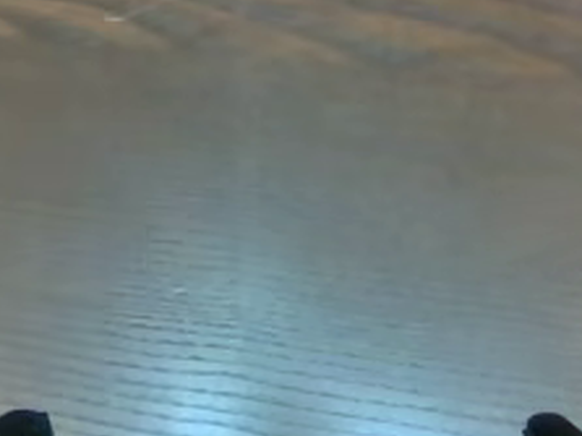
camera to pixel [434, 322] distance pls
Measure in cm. about 34.8 cm
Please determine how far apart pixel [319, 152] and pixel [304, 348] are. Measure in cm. about 8.1 cm
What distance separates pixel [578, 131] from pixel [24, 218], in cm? about 22.7 cm
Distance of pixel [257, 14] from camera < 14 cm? nope
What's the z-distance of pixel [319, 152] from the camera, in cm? about 34.1 cm
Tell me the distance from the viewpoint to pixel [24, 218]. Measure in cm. about 35.1 cm
